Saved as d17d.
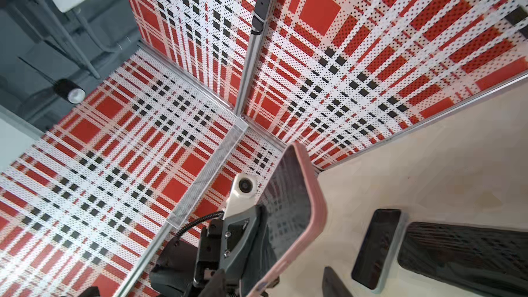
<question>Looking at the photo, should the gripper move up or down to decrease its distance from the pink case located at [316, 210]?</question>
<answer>up</answer>
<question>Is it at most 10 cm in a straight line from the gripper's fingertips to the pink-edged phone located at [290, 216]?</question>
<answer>Yes</answer>
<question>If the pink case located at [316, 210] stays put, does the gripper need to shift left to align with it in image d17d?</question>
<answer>No</answer>
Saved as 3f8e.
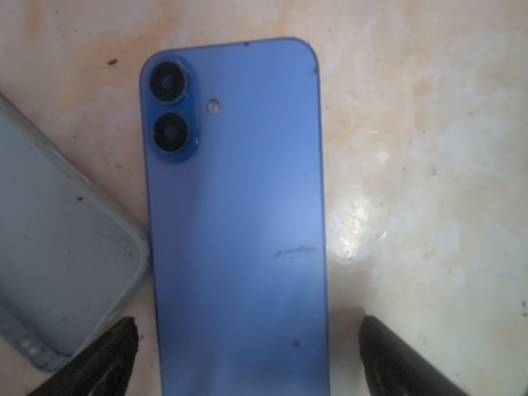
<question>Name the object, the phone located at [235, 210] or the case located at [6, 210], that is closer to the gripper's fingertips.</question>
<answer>phone</answer>
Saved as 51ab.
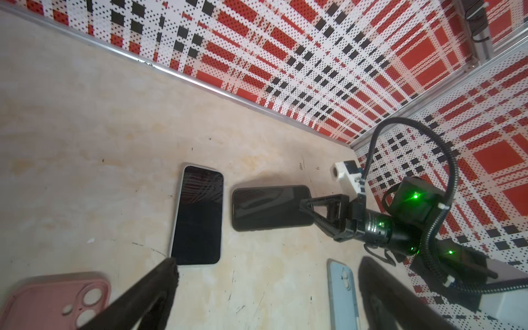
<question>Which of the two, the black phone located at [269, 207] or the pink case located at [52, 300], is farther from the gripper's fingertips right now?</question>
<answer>black phone</answer>
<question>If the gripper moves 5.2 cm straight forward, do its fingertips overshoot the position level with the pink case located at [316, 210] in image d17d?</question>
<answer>Yes</answer>
